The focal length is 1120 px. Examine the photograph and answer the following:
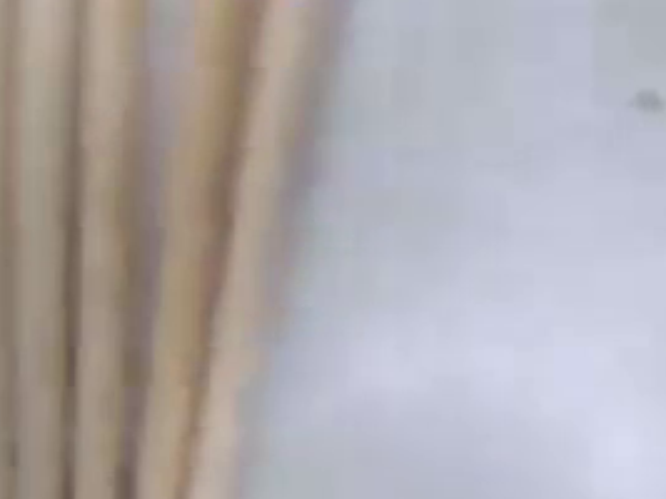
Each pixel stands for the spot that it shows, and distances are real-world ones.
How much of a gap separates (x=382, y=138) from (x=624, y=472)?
0.169 ft

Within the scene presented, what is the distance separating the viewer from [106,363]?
14.4 cm

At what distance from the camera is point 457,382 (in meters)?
0.138

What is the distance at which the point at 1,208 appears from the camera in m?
0.141

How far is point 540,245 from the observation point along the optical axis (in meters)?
0.131

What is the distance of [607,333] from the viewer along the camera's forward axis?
0.132 meters

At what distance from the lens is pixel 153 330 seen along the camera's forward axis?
0.142 meters

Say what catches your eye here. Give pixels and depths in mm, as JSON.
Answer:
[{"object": "loose chopsticks", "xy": [103, 288], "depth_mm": 141}]

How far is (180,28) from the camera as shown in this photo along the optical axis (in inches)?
5.14

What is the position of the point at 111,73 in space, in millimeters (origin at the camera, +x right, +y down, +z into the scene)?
(-24, -19, 133)

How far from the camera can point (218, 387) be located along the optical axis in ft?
0.469

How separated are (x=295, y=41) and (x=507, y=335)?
41mm

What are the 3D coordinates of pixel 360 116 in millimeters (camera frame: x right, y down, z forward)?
(3, -15, 130)
